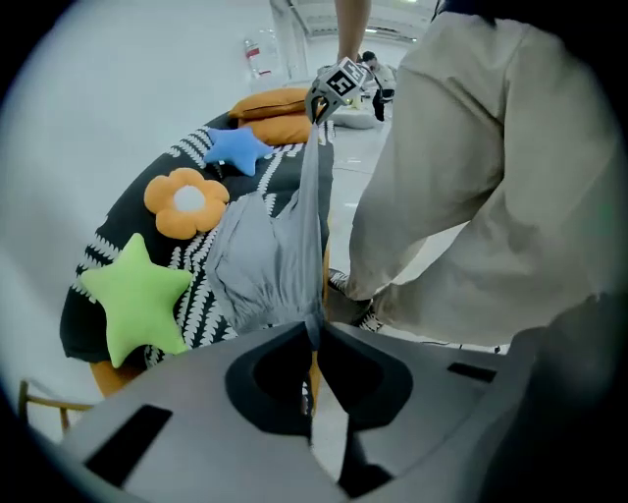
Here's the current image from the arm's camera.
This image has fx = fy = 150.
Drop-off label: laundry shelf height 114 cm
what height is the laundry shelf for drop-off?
The laundry shelf height is 114 cm.
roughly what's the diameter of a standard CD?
About 12 cm
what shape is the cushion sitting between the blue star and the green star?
Flower
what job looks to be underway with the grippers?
Stretching out or folding a grey cloth
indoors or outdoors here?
Indoors
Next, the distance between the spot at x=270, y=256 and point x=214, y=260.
~181 mm
